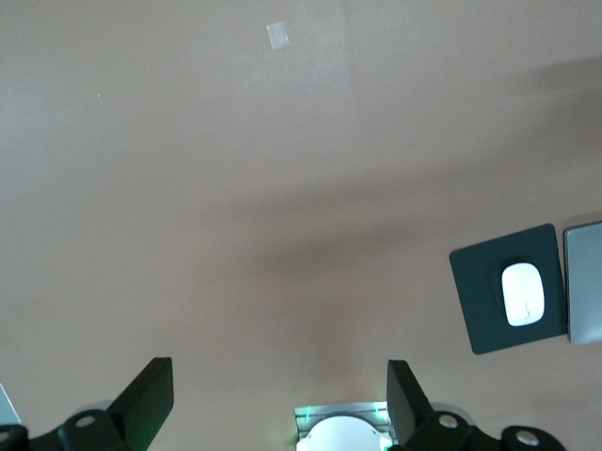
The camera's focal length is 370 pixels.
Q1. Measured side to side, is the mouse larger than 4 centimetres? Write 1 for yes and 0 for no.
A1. 1

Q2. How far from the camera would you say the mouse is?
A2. 57.2 centimetres

